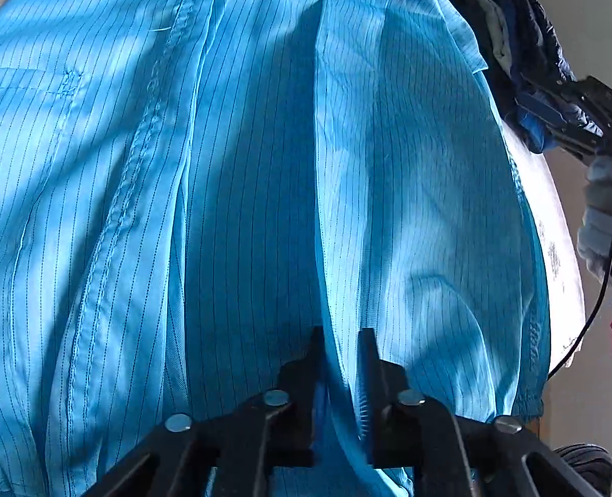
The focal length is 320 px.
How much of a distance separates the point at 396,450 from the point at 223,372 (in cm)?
6.7

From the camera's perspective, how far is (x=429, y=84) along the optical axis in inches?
8.27

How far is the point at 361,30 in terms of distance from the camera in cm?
20.2

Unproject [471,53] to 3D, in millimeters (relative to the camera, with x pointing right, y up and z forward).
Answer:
(180, 225, 271)

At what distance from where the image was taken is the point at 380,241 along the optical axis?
0.151 metres

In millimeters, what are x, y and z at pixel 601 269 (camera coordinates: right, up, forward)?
(255, -17, 184)

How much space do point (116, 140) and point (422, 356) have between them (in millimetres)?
165

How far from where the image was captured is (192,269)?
0.359 ft

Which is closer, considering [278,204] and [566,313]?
[278,204]

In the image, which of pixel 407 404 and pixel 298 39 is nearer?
pixel 407 404

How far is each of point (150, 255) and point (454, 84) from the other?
250 millimetres

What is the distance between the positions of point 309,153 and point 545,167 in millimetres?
623

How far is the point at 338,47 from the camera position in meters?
0.182

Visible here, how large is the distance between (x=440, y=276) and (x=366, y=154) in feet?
0.263

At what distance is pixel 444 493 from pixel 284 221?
0.369 ft

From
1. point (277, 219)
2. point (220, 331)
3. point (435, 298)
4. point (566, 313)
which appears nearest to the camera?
point (220, 331)

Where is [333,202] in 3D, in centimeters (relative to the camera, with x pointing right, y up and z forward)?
(1.3, 2.1, 14.3)

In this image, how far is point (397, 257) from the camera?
0.153 metres

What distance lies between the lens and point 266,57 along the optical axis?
0.491ft

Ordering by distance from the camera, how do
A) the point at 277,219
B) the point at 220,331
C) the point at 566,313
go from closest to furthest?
the point at 220,331 → the point at 277,219 → the point at 566,313

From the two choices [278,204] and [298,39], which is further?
[298,39]

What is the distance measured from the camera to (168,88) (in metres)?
0.110

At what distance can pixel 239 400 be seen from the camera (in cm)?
10.3
